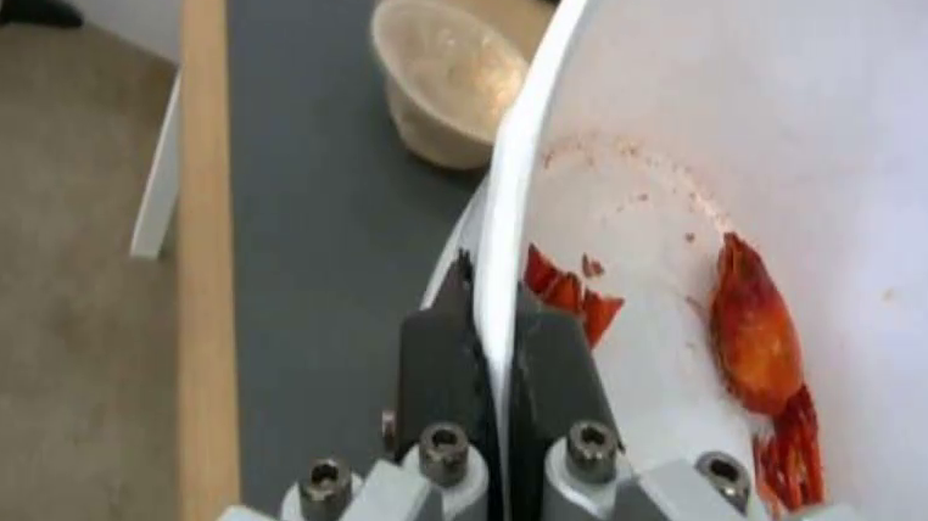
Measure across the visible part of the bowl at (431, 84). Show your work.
True span ≈ 13.5 cm
Edges: (406, 144), (463, 11)
Apparent span = √((463 − 406)² + (144 − 11)²) = 145 px
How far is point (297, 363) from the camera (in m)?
0.432
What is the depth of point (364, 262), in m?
0.500
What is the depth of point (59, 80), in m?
1.272
